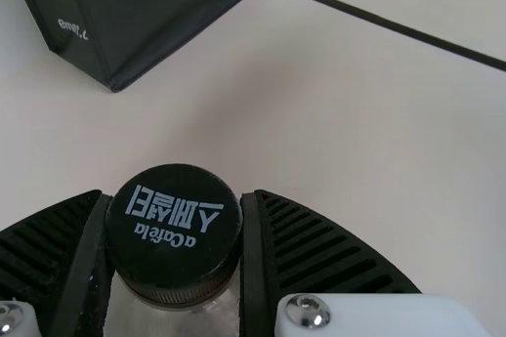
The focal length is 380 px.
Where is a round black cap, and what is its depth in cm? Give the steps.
Position in the image: (175, 220)
Endpoints: (166, 306), (179, 164)
Size in pixels = √((179 - 166)² + (306 - 164)²) = 143 px
Physical size ≈ 4.2 cm
Distance = focal length · physical size / size in pixels = 380 · 4.2 / 143 = 11.2 cm
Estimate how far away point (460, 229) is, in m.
0.31
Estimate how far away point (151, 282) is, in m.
0.10
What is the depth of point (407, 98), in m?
0.39
